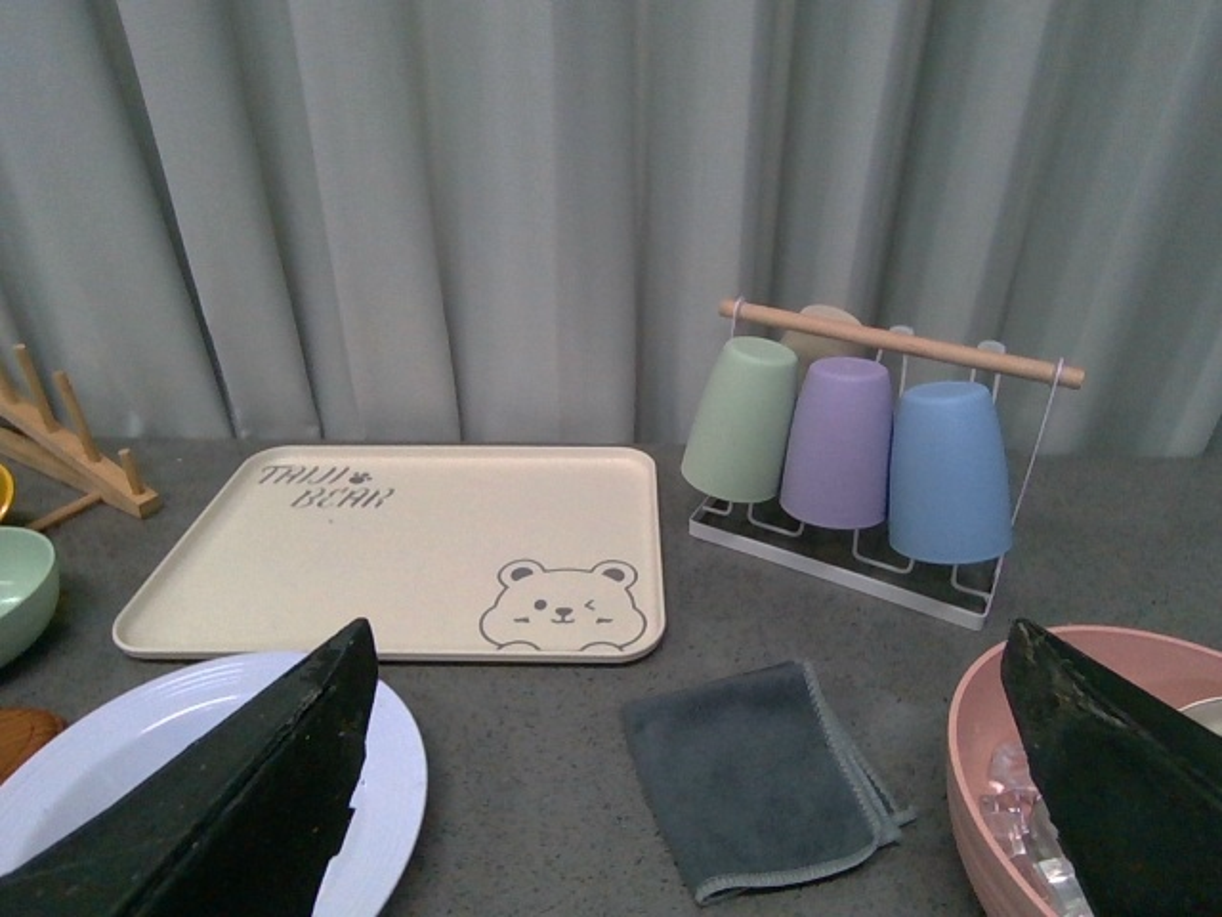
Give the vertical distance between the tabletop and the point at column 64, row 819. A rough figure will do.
21 mm
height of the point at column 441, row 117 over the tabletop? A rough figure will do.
302 mm
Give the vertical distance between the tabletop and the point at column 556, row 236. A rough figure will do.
210 mm
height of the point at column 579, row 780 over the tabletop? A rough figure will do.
0 mm
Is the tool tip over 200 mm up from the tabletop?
yes
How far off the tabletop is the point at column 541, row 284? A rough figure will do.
167 mm
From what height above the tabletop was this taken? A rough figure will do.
367 mm
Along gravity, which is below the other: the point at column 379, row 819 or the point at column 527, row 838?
the point at column 527, row 838
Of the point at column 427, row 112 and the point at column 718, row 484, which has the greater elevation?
the point at column 427, row 112
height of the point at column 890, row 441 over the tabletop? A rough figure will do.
117 mm
